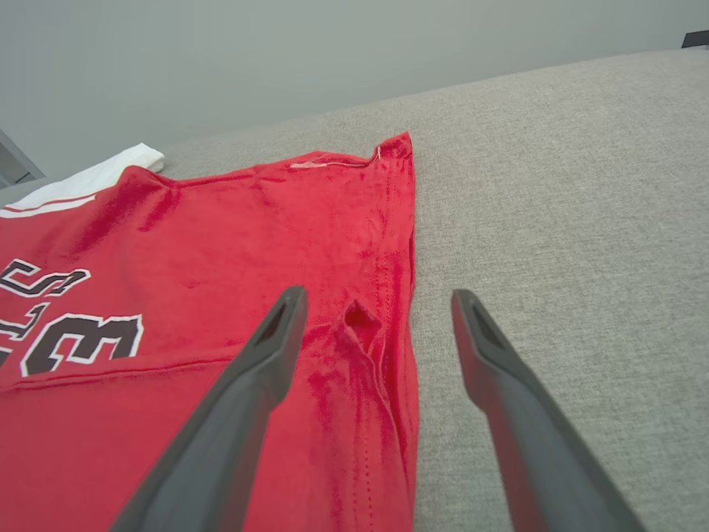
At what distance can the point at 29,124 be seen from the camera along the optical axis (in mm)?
656

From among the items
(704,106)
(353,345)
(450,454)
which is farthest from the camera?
(704,106)

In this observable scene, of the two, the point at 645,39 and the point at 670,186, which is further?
the point at 645,39

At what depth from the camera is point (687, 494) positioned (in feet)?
0.365

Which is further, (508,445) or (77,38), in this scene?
(77,38)

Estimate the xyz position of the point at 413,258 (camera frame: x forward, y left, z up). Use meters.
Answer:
(0.188, -0.031, 0.004)

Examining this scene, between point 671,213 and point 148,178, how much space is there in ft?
1.101

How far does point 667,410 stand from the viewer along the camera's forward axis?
0.127 meters

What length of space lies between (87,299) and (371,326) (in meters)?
0.189

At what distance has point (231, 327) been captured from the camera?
189 mm

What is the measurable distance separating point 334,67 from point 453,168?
1.266ft

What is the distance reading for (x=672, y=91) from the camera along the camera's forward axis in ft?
0.865

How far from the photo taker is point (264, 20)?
498 mm

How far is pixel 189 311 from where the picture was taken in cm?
20.3

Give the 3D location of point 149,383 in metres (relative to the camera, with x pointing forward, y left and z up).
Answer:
(0.176, 0.098, -0.057)

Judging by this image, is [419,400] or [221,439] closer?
[221,439]

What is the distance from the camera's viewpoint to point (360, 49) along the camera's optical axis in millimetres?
517

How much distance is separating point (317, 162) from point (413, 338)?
0.500 ft

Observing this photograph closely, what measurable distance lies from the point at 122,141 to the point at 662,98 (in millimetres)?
777

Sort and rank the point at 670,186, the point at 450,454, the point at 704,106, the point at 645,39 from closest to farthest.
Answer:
the point at 450,454
the point at 670,186
the point at 704,106
the point at 645,39

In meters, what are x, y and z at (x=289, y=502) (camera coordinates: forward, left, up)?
(0.132, 0.024, -0.086)

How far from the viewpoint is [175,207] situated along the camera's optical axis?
0.903 feet

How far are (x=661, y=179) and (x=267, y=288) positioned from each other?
0.232 metres
